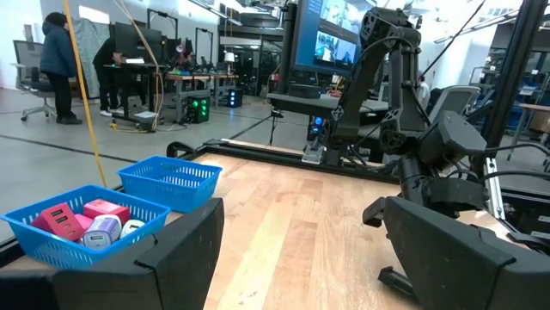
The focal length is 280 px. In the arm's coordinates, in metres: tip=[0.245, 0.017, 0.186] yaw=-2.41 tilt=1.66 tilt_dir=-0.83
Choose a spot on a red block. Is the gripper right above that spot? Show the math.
Red block: at (98, 207)
Going straight down, the gripper lands: below the picture
Gap right in the picture ~ -0.234 m
Gap up in the picture ~ 0.236 m
Picture right, in the arm's axes = (cos(yaw), sin(yaw)) = (cos(-2.41), sin(-2.41)) = (-0.744, -0.668)
Picture up, in the arm's axes = (-sin(yaw), cos(yaw)) = (0.668, -0.744)
Move = gap right * picture right + gap up * picture up = -0.234 * (-0.744, -0.668) + 0.236 * (0.668, -0.744) = (0.332, -0.019) m
Goal = tip + move = (0.245, 0.017) + (0.332, -0.019) = (0.577, -0.002) m
Length of the move = sqrt(0.332**2 + (-0.019)**2) = 0.333 m
Lined up (within 0.02 m)? 0.333 >= 0.02, so no
